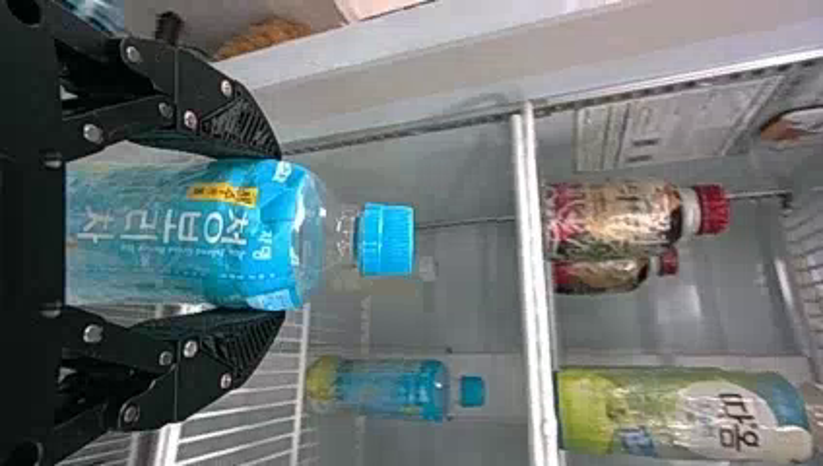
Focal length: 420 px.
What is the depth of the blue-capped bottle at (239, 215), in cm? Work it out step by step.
Physical size ≈ 5.7 cm
Edges: (239, 160), (239, 305)
Size in pixels = 305 - 160 = 145 px
Depth = focal length * physical size / size in pixels = 420 * 5.7 / 145 = 16.5 cm
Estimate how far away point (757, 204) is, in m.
0.528
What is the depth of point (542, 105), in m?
0.337
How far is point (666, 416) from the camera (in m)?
0.269
